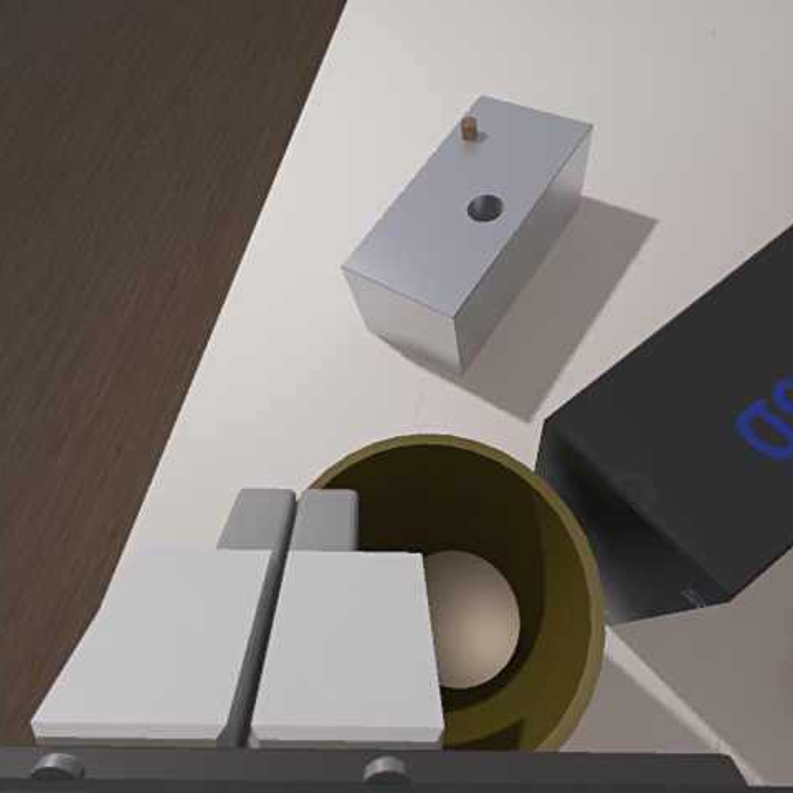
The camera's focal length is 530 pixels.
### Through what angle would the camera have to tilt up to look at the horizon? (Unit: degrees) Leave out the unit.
63

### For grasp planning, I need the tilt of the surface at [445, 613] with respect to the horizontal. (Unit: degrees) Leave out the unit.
0

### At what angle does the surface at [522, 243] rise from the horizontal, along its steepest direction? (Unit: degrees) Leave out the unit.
90

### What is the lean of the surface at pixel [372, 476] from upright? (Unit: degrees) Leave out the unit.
7

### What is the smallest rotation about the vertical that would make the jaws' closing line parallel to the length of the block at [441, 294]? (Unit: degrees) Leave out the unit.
55

